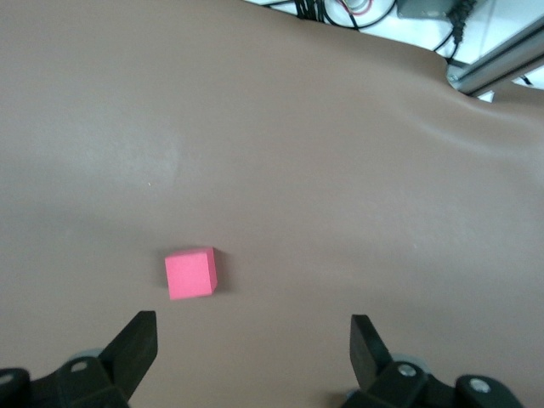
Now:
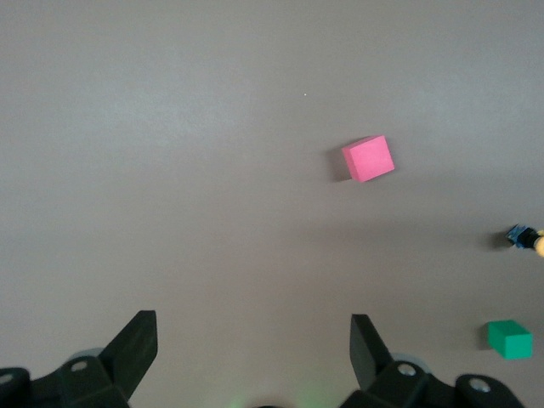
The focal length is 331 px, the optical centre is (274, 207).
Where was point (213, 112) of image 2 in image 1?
[45, 176]
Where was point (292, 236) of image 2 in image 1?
[97, 337]
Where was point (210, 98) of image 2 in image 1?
[46, 160]
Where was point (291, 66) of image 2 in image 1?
[142, 151]
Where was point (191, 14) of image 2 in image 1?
[51, 71]
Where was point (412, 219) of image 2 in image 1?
[240, 352]
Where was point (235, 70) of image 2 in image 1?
[81, 138]
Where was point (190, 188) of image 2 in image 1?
out of view
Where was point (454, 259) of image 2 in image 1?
out of view
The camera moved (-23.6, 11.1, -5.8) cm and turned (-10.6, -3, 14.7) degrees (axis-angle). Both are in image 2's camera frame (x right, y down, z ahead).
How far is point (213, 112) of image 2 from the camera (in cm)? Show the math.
Match in image 1: (45, 176)
Lens distortion: small
Corrected for the turn = (45, 176) rotated by (10.6, 3, -14.7) degrees = (58, 172)
Shift in x = 58 - 213 = -155 px
Pixels from centre = 58 - 274 = -216 px
Depth = (focal length * move right - pixels from centre * move ahead) / shift = (331 * (-23.6) - (-216) * (-5.8)) / (-155) = (-7811.6 - 1252.8) / (-155) = -9064.4 / (-155) = 58.5 cm
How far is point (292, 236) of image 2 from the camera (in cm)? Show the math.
Match in image 1: (97, 337)
Lens distortion: small
Corrected for the turn = (97, 337) rotated by (10.6, 3, -14.7) degrees = (156, 303)
Shift in x = 156 - 292 = -136 px
Pixels from centre = 156 - 274 = -118 px
Depth = (focal length * move right - pixels from centre * move ahead) / shift = (331 * (-23.6) - (-118) * (-5.8)) / (-136) = (-7811.6 - 684.4) / (-136) = -8496 / (-136) = 62.5 cm
